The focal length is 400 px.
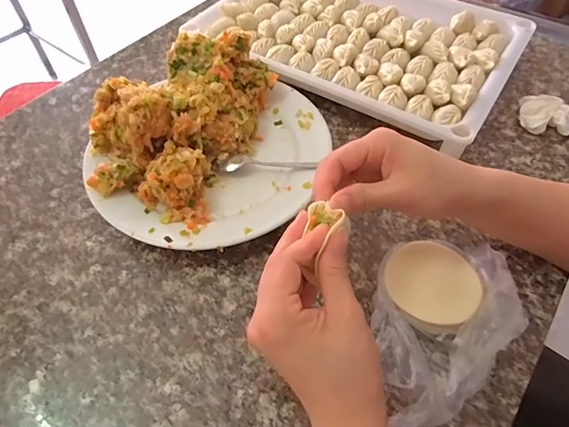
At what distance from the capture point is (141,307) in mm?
339

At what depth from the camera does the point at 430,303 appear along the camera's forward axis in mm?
316

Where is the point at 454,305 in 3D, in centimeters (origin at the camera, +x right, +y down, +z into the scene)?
(13.1, 7.1, 31.5)

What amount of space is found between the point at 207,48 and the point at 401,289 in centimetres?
30.3

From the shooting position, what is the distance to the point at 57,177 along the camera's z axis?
42.5 cm

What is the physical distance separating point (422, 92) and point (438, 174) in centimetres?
19.5

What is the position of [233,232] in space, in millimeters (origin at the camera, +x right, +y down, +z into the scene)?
(-45, 17, 360)

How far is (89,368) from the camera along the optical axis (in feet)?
1.014

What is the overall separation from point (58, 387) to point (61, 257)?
0.117 m

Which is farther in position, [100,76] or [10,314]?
[100,76]

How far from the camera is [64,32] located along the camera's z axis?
149.9 centimetres

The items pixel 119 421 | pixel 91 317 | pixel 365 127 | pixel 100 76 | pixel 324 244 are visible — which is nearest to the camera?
pixel 324 244

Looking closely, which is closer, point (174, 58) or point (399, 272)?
point (399, 272)

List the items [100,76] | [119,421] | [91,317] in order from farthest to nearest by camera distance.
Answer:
[100,76], [91,317], [119,421]

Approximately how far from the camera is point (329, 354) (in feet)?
0.748

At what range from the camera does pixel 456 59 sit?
1.555 ft

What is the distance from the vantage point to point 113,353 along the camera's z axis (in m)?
0.317

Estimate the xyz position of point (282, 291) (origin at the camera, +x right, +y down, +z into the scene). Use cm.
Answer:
(-0.1, 4.5, 23.3)

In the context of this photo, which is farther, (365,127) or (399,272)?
(365,127)

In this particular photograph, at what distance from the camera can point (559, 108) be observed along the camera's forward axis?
0.449m

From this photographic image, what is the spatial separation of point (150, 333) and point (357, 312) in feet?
0.583

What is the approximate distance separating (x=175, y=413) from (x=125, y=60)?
18.18 inches

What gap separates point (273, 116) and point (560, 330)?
47.06 inches
